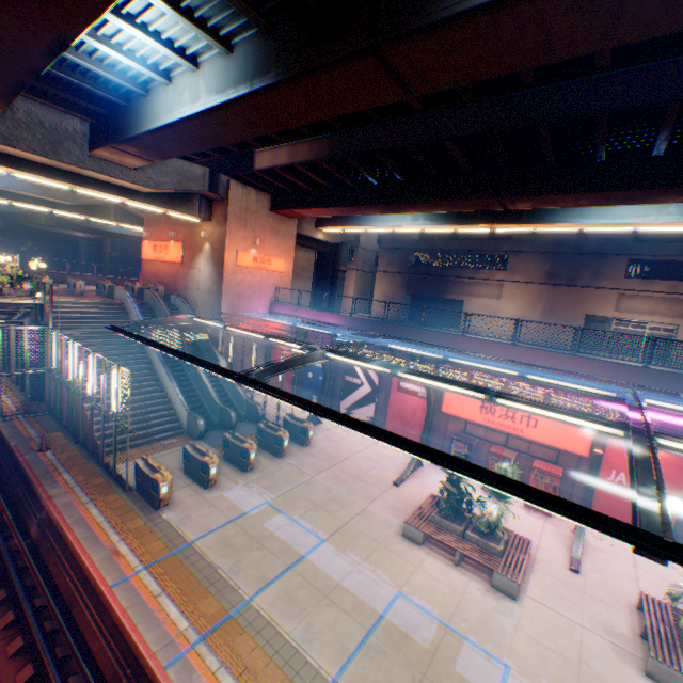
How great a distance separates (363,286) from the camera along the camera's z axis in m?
48.5

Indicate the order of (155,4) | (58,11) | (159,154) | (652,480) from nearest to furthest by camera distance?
1. (652,480)
2. (58,11)
3. (155,4)
4. (159,154)

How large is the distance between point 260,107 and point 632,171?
1398cm

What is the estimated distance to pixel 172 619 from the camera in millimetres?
8742

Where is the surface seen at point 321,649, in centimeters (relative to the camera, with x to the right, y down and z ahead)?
(-49, 759, 841)

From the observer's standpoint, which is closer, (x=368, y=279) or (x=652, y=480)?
(x=652, y=480)

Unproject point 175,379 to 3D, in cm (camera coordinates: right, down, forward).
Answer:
(-964, 220, 1983)

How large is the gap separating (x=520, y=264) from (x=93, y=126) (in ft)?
116

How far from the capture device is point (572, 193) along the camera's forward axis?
14359 millimetres

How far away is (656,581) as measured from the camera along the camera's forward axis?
1206cm

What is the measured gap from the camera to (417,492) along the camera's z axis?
15.8 meters

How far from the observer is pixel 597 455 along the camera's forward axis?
1362cm

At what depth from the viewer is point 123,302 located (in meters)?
22.9

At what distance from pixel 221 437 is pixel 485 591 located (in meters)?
14.0

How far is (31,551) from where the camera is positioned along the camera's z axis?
11.9m

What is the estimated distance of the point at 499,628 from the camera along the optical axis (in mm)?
9555

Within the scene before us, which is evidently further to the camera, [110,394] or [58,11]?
[110,394]

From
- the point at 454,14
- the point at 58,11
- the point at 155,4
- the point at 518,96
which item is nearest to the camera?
the point at 454,14

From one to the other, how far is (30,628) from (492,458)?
57.3 feet

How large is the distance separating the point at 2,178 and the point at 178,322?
23088mm

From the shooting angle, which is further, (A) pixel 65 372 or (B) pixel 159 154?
(A) pixel 65 372

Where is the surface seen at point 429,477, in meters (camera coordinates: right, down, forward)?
(4.45, 6.87, 17.25)

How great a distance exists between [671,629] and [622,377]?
8440 millimetres
